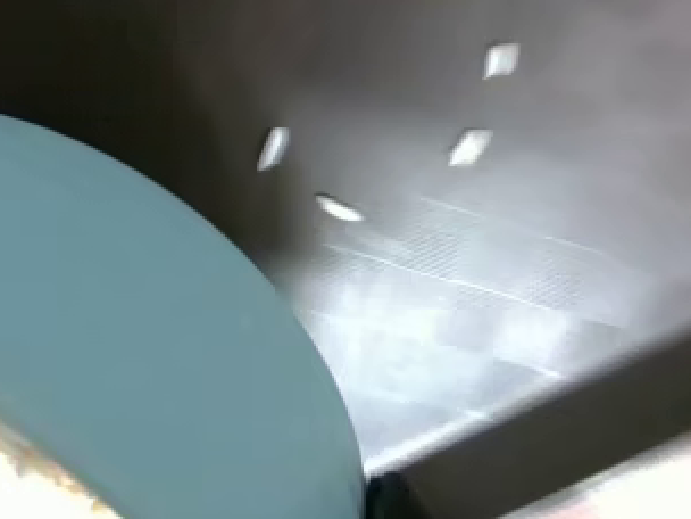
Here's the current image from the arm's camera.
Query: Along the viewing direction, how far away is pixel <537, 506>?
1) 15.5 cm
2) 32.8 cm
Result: 1)
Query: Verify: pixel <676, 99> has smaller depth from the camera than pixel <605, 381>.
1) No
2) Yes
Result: 2)
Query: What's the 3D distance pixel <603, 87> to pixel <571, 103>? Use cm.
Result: 0.6 cm.
